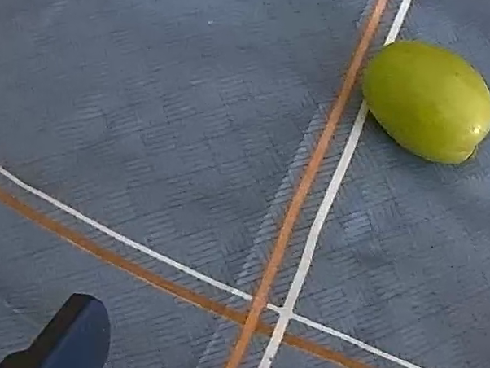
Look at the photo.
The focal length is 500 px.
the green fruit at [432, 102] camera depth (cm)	16.4
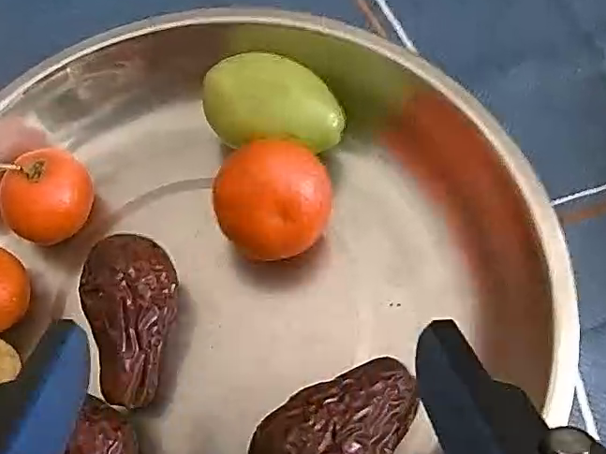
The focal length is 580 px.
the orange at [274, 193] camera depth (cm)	17.5
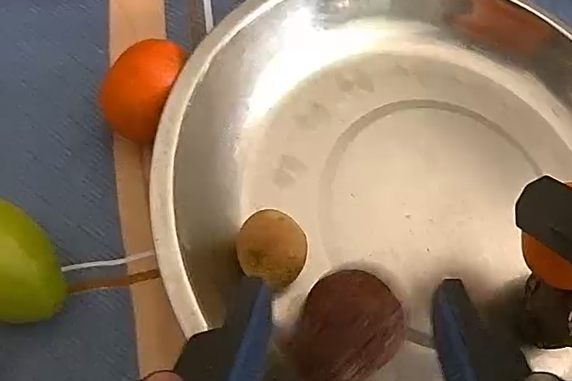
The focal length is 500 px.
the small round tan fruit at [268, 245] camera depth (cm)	15.7
